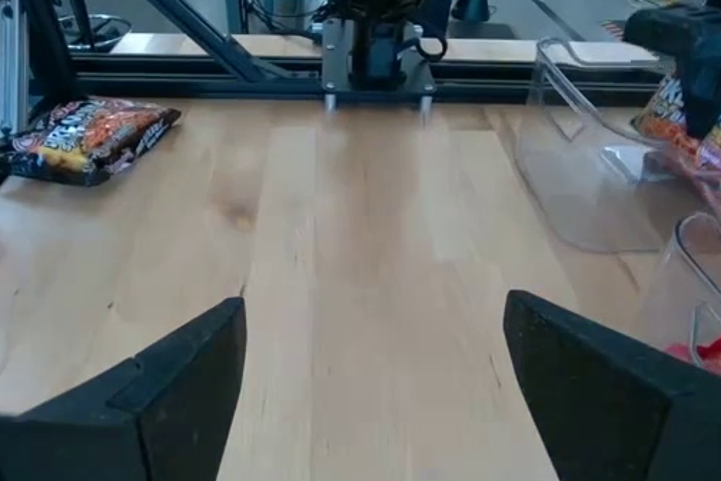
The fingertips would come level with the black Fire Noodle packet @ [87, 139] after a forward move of 11.9 inches.
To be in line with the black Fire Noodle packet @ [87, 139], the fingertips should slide 8.4 inches left.
